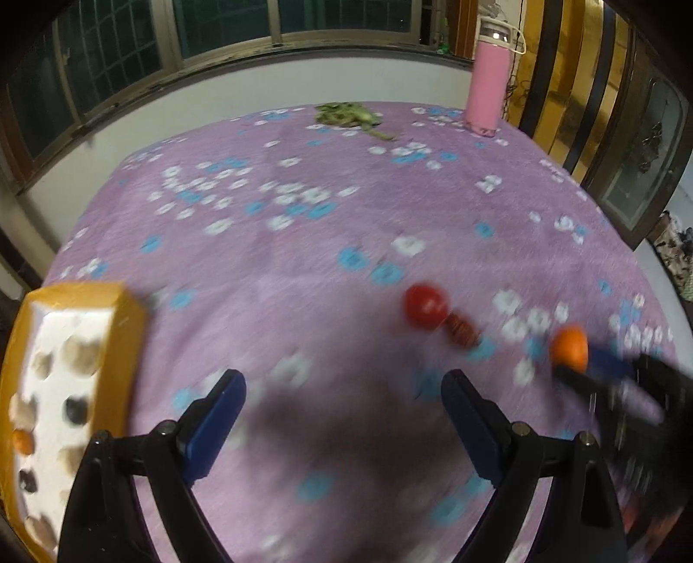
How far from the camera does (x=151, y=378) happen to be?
15.5cm

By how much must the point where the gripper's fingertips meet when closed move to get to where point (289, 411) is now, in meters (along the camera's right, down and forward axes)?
(-0.031, 0.033, 0.017)

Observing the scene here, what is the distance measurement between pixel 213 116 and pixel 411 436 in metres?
1.27

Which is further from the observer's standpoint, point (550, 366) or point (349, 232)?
point (349, 232)

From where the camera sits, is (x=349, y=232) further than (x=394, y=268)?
Yes

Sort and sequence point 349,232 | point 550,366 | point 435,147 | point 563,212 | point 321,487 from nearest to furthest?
point 321,487, point 550,366, point 349,232, point 563,212, point 435,147

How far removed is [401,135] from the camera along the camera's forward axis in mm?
344

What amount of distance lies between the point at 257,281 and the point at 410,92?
3.935 ft

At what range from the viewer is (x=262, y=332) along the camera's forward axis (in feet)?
0.57

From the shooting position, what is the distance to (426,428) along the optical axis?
14.0 cm

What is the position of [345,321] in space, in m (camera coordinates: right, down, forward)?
(0.002, 0.016, 0.179)

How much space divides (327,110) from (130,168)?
1.299 feet

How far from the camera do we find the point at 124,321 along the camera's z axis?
150 millimetres

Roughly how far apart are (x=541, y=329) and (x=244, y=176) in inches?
13.89

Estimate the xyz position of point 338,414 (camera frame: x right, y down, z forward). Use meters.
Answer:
(-0.002, 0.069, 0.147)

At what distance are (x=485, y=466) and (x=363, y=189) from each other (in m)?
0.26

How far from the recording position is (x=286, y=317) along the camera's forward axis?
18.1 cm

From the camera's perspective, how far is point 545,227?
237 mm

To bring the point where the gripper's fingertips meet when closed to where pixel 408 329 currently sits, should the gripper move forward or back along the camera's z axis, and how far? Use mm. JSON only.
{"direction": "forward", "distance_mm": 45}

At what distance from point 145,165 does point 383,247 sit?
1.470 ft

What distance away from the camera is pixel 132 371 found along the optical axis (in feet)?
0.49

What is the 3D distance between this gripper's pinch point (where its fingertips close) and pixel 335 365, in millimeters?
33

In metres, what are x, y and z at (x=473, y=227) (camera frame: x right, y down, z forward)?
(0.128, -0.069, 0.231)

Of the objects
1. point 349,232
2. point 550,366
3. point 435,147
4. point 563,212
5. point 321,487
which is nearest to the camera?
point 321,487

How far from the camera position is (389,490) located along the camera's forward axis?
0.396ft

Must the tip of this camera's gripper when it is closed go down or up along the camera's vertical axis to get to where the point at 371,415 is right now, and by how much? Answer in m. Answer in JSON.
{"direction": "down", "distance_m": 0.035}
